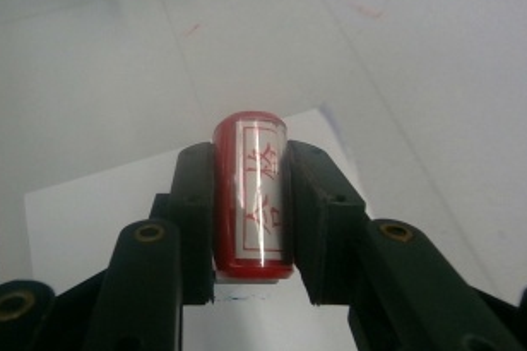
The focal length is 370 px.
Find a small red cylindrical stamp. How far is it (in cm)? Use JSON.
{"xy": [254, 250], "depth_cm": 8.8}
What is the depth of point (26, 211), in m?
0.167
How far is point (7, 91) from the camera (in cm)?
19.3
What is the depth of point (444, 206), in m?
0.169
